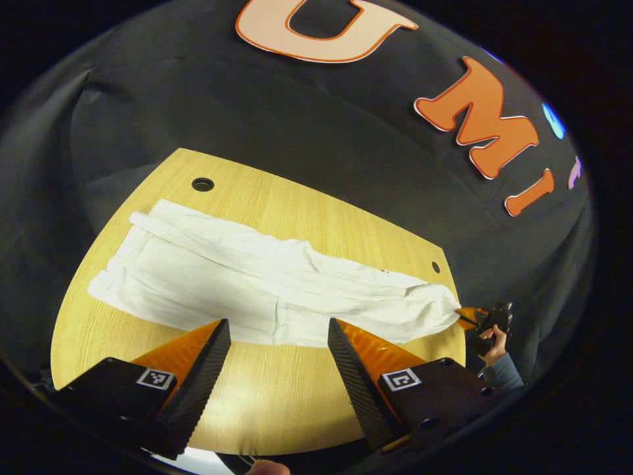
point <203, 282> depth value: 312 millimeters
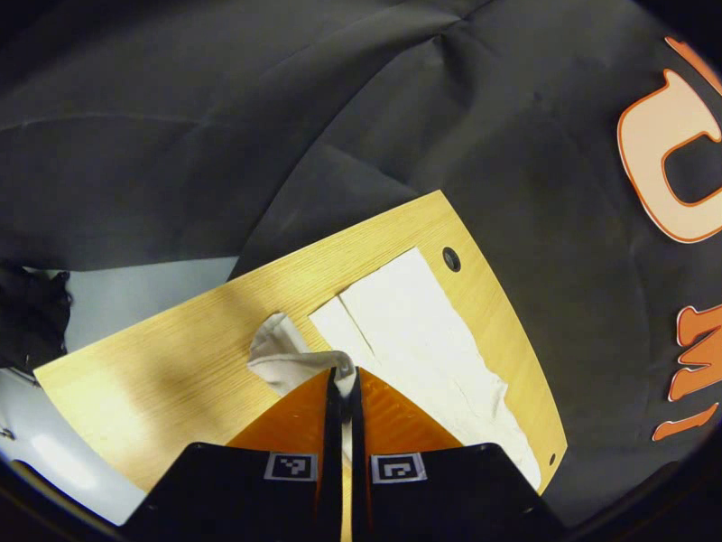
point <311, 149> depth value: 501 millimeters
